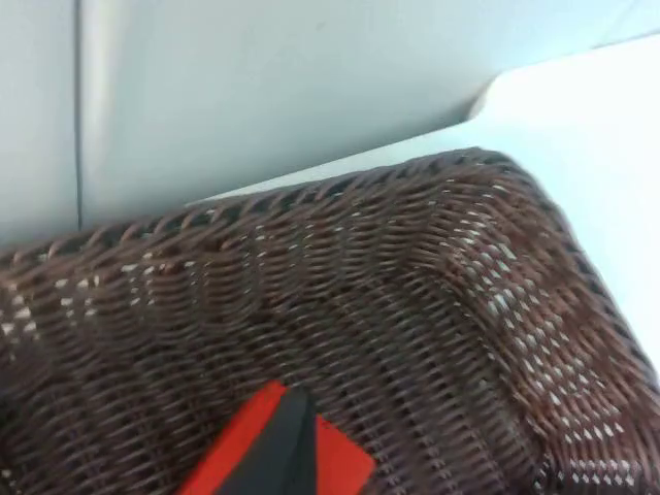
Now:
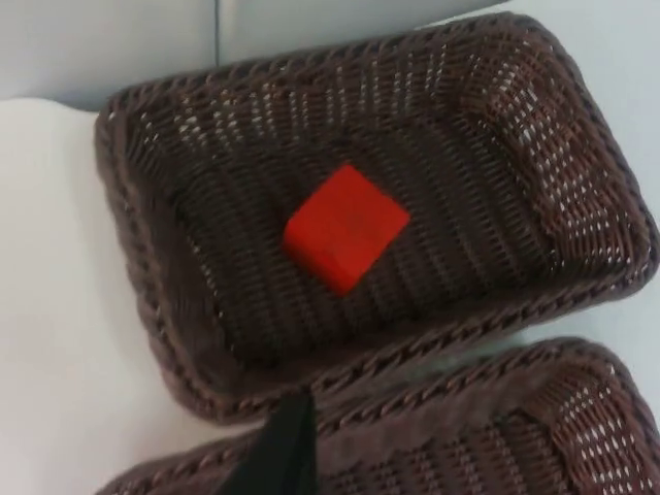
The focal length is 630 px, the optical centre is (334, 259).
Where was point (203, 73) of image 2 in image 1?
[46, 243]
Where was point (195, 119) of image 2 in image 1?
[28, 312]
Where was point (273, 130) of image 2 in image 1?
[159, 314]
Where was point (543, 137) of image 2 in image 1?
[525, 306]
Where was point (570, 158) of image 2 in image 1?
[563, 336]
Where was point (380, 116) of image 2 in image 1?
[312, 281]
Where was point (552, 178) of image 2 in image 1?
[538, 360]
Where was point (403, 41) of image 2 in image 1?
[349, 187]
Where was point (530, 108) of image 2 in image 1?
[504, 268]
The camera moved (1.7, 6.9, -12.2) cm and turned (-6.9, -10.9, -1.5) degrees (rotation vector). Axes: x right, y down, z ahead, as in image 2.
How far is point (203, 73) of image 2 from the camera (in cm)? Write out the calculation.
In image 1: (46, 243)
Lens distortion: small
Without the rotation = (46, 243) rotated by (6.9, 10.9, 1.5) degrees = (180, 164)
Parallax in y = 164 - 73 = 91 px
Pixels from centre = 164 - 259 = -95 px
Depth = (focal length × move down - pixels from centre × move ahead) / parallax = (630 × 6.9 - (-95) × (-12.2)) / 91 = (4347 - 1159) / 91 = 3188 / 91 = 35.0 cm
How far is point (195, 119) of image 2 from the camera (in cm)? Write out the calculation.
In image 1: (28, 312)
Lens distortion: small
Without the rotation = (28, 312) rotated by (6.9, 10.9, 1.5) degrees = (165, 229)
Parallax in y = 229 - 119 = 110 px
Pixels from centre = 229 - 259 = -30 px
Depth = (focal length × move down - pixels from centre × move ahead) / parallax = (630 × 6.9 - (-30) × (-12.2)) / 110 = (4347 - 366) / 110 = 3981 / 110 = 36.2 cm
